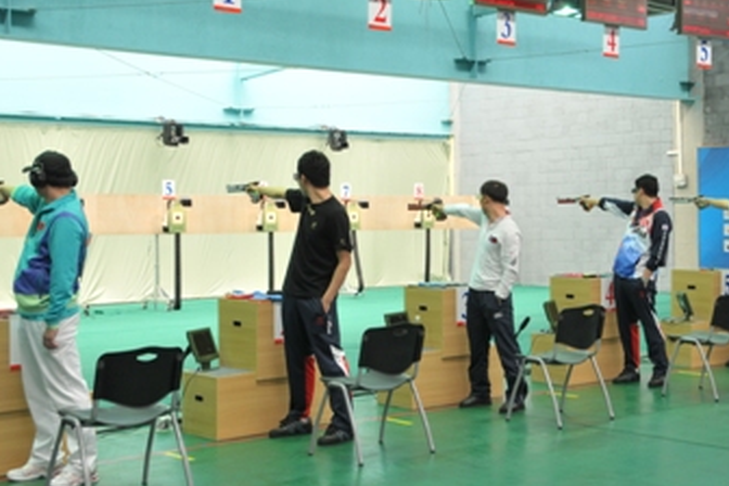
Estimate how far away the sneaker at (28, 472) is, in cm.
691.3
